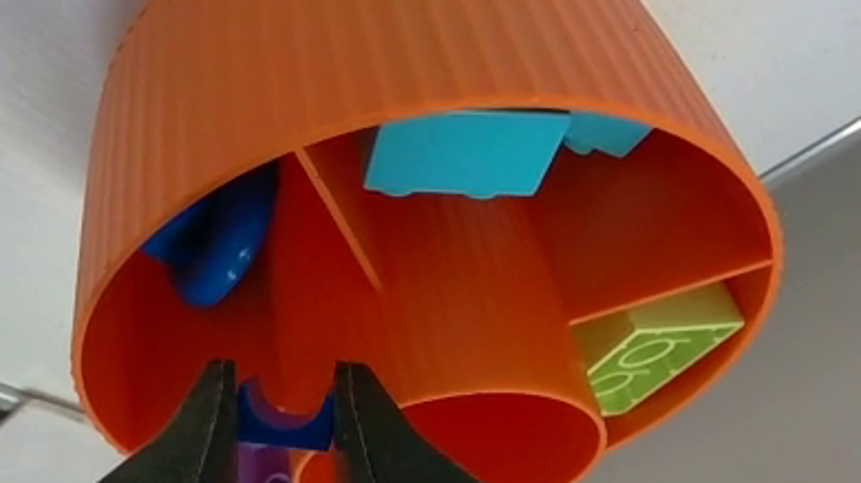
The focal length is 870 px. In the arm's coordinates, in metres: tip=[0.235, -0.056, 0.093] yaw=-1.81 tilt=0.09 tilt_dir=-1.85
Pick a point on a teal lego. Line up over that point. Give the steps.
Teal lego: at (464, 153)
Going straight down, the gripper lands at: (286, 370)
Error right in the picture ≈ 0.032 m
Error up in the picture ≈ 0.027 m
Picture right, in the arm's axes = (cos(yaw), sin(yaw)) = (cos(-1.81), sin(-1.81)) = (-0.237, -0.972)
Picture up, in the arm's axes = (-sin(yaw), cos(yaw)) = (0.972, -0.237)
Move = error right × picture right + error up × picture up = 0.032 × (-0.237, -0.972) + 0.027 × (0.972, -0.237) = (0.019, -0.038) m
Target = tip + move = (0.235, -0.056) + (0.019, -0.038) = (0.254, -0.094) m
Length of the move = √(0.019² + (-0.038)²) = 0.042 m
Already lined up (within 0.02 m)? 0.042 ≥ 0.02, so no
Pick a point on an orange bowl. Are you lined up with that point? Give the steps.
Orange bowl: at (332, 36)
Going straight down, the gripper lands at: (286, 370)
Error right in the picture ≈ 0.012 m
Error up in the picture ≈ 0.039 m
Picture right, in the arm's axes = (cos(yaw), sin(yaw)) = (cos(-1.81), sin(-1.81)) = (-0.237, -0.972)
Picture up, in the arm's axes = (-sin(yaw), cos(yaw)) = (0.972, -0.237)
Move = error right × picture right + error up × picture up = 0.012 × (-0.237, -0.972) + 0.039 × (0.972, -0.237) = (0.035, -0.021) m
Target = tip + move = (0.235, -0.056) + (0.035, -0.021) = (0.270, -0.077) m
Length of the move = √(0.035² + (-0.021)²) = 0.041 m
Lined up (within 0.02 m)? 0.041 ≥ 0.02, so no
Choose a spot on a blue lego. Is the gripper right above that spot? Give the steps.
Blue lego: at (221, 245)
Going straight down, the gripper lands at: (286, 370)
Error right in the picture ≈ -0.011 m
Error up in the picture ≈ -0.026 m (as if seen from straight overhead; perspective puts the point's pixel above the landing spot)
Picture right, in the arm's axes = (cos(yaw), sin(yaw)) = (cos(-1.81), sin(-1.81)) = (-0.237, -0.972)
Picture up, in the arm's axes = (-sin(yaw), cos(yaw)) = (0.972, -0.237)
Move = error right × picture right + error up × picture up = -0.011 × (-0.237, -0.972) + (-0.026) × (0.972, -0.237) = (-0.023, 0.017) m
Target = tip + move = (0.235, -0.056) + (-0.023, 0.017) = (0.212, -0.039) m
Length of the move = √((-0.023)² + 0.017²) = 0.029 m
Lined up (within 0.02 m)? 0.029 ≥ 0.02, so no
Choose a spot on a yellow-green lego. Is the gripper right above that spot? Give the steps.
Yellow-green lego: at (656, 351)
Going straight down, the gripper lands at: (286, 370)
Error right in the picture ≈ 0.087 m
Error up in the picture ≈ -0.041 m (as if seen from straight overhead; perspective puts the point's pixel above the landing spot)
Picture right, in the arm's axes = (cos(yaw), sin(yaw)) = (cos(-1.81), sin(-1.81)) = (-0.237, -0.972)
Picture up, in the arm's axes = (-sin(yaw), cos(yaw)) = (0.972, -0.237)
Move = error right × picture right + error up × picture up = 0.087 × (-0.237, -0.972) + (-0.041) × (0.972, -0.237) = (-0.060, -0.075) m
Target = tip + move = (0.235, -0.056) + (-0.060, -0.075) = (0.175, -0.131) m
Length of the move = √((-0.060)² + (-0.075)²) = 0.096 m
Lined up (within 0.02 m)? 0.096 ≥ 0.02, so no
